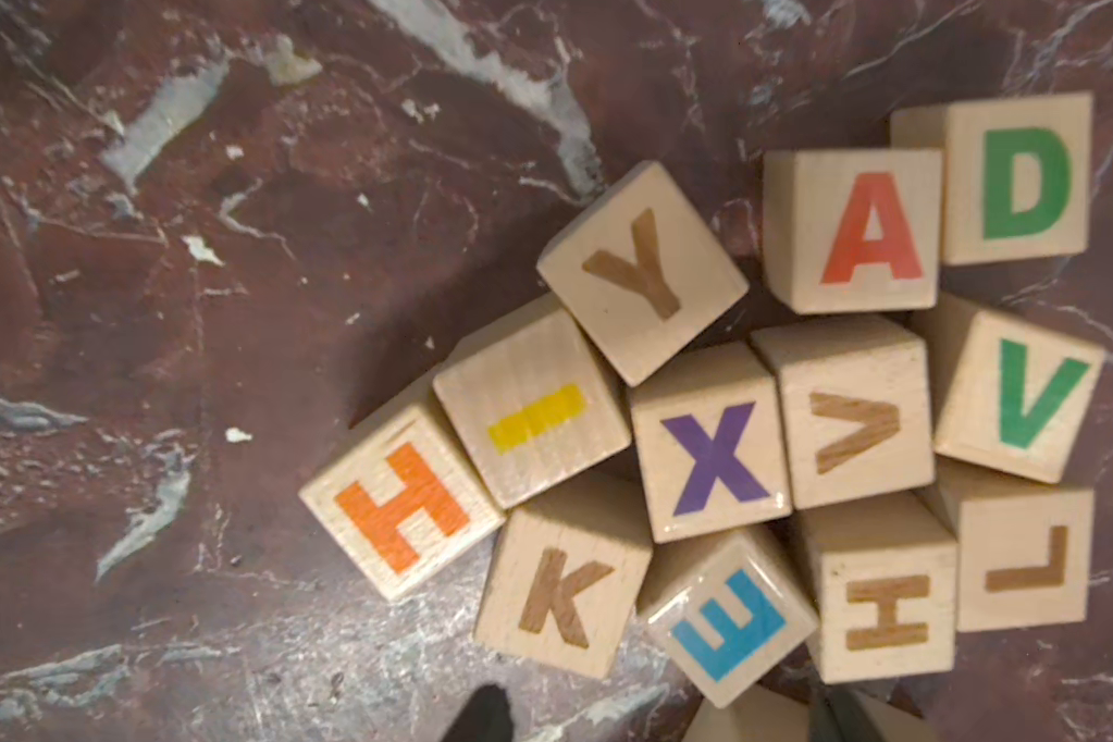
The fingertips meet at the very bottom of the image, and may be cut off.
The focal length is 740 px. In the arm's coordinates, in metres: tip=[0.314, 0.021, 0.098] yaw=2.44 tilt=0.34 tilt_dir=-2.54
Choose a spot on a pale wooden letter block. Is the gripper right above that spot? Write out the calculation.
Pale wooden letter block: at (571, 549)
Where the gripper would land: (638, 523)
Error right in the picture ≈ -0.014 m
Error up in the picture ≈ -0.004 m
Picture right, in the arm's axes = (cos(yaw), sin(yaw)) = (cos(2.44), sin(2.44)) = (-0.764, 0.645)
Picture up, in the arm's axes = (-sin(yaw), cos(yaw)) = (-0.645, -0.764)
Move = error right · picture right + error up · picture up = -0.014 · (-0.764, 0.645) + (-0.004) · (-0.645, -0.764) = (0.013, -0.006) m
New position = tip + move = (0.314, 0.021) + (0.013, -0.006) = (0.327, 0.015) m
Length of the move = √(0.013² + (-0.006)²) = 0.014 m
Lined up (within 0.02 m)? 0.014 < 0.02, so yes
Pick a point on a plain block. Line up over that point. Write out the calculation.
Plain block: at (644, 273)
Where the gripper would land: (638, 523)
Error right in the picture ≈ 0.001 m
Error up in the picture ≈ 0.050 m
Picture right, in the arm's axes = (cos(yaw), sin(yaw)) = (cos(2.44), sin(2.44)) = (-0.764, 0.645)
Picture up, in the arm's axes = (-sin(yaw), cos(yaw)) = (-0.645, -0.764)
Move = error right · picture right + error up · picture up = 0.001 · (-0.764, 0.645) + 0.050 · (-0.645, -0.764) = (-0.033, -0.038) m
New position = tip + move = (0.314, 0.021) + (-0.033, -0.038) = (0.281, -0.017) m
Length of the move = √((-0.033)² + (-0.038)²) = 0.050 m
Lined up already (within 0.02 m)? 0.050 ≥ 0.02, so no
